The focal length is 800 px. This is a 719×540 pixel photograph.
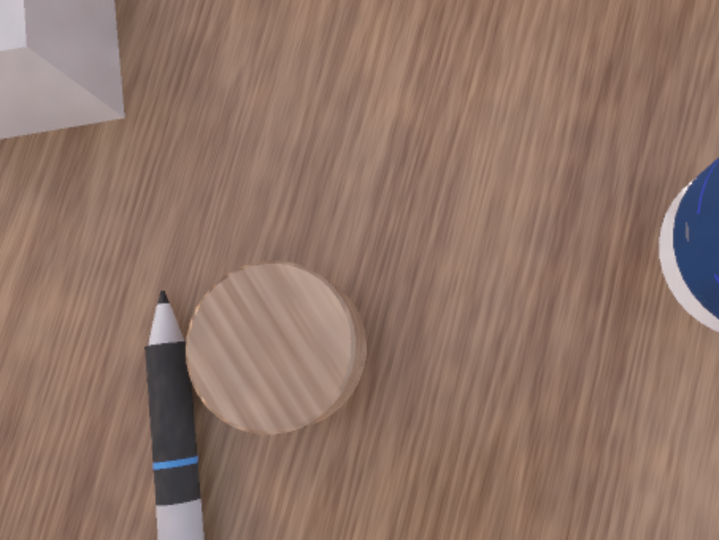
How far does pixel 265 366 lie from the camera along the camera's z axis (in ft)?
0.626

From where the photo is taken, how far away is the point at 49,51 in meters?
0.189

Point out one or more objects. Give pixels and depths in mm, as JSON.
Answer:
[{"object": "cylinder", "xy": [275, 348], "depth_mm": 191}, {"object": "block", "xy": [5, 5], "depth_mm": 181}, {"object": "pen", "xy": [175, 467], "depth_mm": 202}]

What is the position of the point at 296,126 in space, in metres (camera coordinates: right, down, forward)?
(-0.017, -0.040, 0.220)

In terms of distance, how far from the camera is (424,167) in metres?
0.214

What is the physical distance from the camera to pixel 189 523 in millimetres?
201

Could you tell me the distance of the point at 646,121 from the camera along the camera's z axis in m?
0.207

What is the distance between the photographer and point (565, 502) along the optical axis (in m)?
0.198

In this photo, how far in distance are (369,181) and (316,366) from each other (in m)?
0.055

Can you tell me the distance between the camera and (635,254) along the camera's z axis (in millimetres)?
203

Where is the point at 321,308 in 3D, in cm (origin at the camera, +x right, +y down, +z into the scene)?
(-0.9, 0.9, 19.1)

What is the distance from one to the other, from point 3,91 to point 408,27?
0.345ft

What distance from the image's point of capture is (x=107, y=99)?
0.218m
